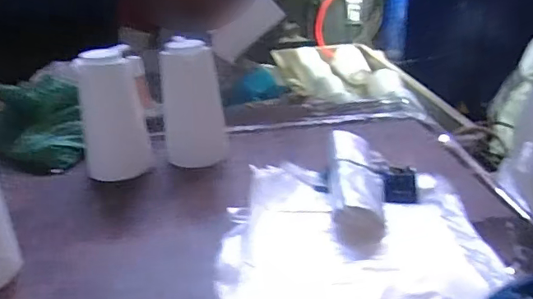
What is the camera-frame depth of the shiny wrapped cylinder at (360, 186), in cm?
85.2
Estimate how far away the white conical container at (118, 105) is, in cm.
99.8
